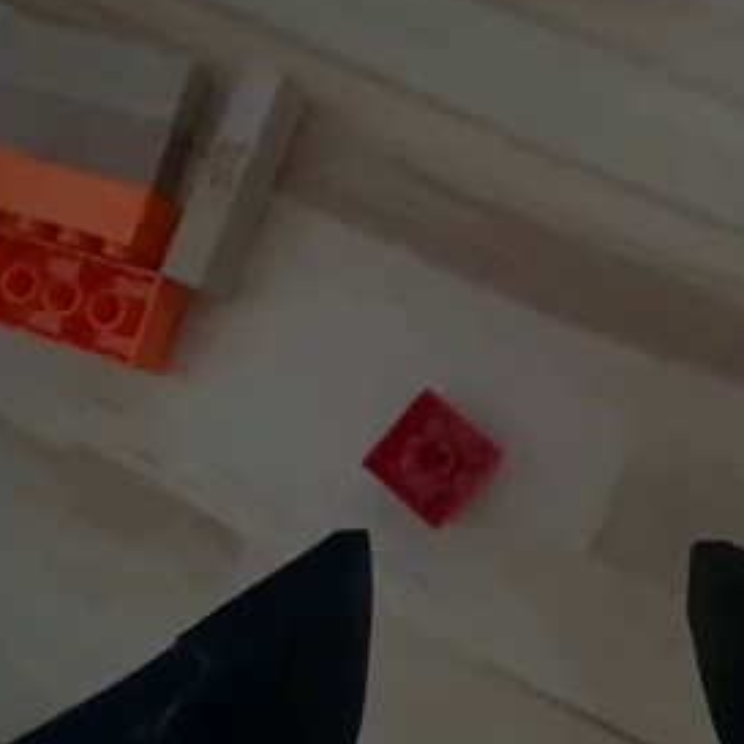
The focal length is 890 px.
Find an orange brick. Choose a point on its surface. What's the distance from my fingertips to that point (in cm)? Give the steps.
Where the fingertips would meet: pixel (544, 564), depth ~ 10.9 cm
Orange brick: pixel (47, 203), depth ~ 28.2 cm
Ahead = object depth - fingertip depth = 28.2 - 10.9 = 17.3 cm
Right of the fingertips ~ -14.2 cm
Down from the fingertips ~ -8.6 cm
Distance = sqrt(ahead**2 + right**2 + down**2) = sqrt(17.3**2 + (-14.2)**2 + (-8.6)**2) = 24.0 cm
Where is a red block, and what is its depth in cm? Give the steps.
Position in the image: (434, 459)
Opposite edges: (393, 425), (473, 494)
Size in the image = sqrt((473 - 393)**2 + (494 - 425)**2) = 106 px
Actual size ~ 3.3 cm
Depth = focal length * actual size / size in the image = 890 * 3.3 / 106 = 27.7 cm
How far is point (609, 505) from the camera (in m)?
0.286
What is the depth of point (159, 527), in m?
0.303
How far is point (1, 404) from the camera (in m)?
0.312
